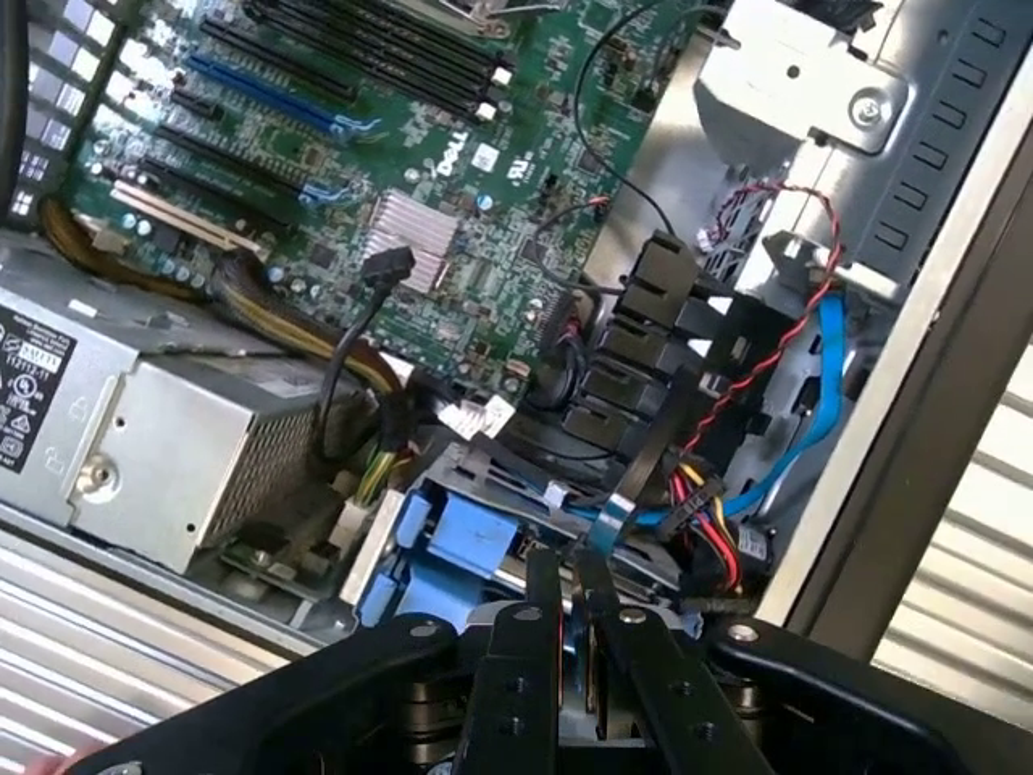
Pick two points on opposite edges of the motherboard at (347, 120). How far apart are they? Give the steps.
Actual span: about 28.3 cm
Opposite edges: (128, 40), (603, 214)
Span in the image = sqrt((603 - 128)^2 + (214 - 40)^2) = 506 px
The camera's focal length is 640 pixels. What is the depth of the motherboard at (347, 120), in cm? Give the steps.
Depth = focal length * actual span / span in the image = 640 * 28.3 / 506 = 35.8 cm
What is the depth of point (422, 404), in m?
0.31
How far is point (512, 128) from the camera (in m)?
0.35
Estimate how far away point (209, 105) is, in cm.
34.9
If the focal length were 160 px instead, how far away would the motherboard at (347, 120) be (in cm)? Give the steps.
Depth = focal length * actual span / span in the image = 160 * 28.3 / 506 = 8.9 cm
